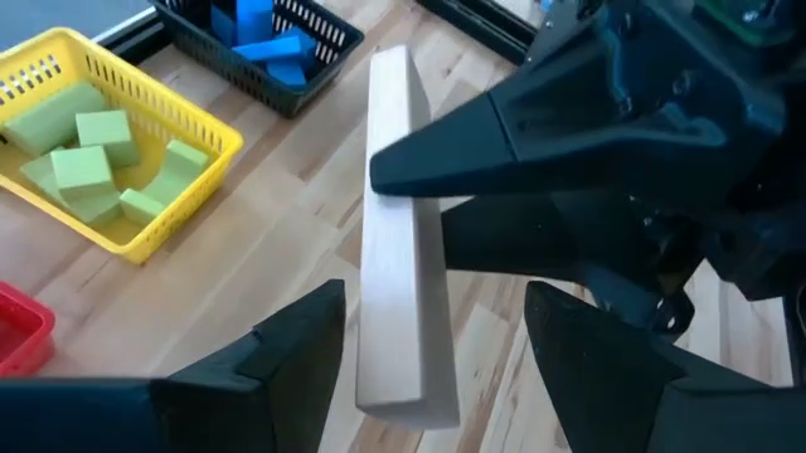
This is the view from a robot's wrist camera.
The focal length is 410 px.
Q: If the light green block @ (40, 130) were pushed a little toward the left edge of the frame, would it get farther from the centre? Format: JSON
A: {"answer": "yes"}
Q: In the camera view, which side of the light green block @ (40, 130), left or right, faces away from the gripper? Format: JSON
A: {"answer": "left"}
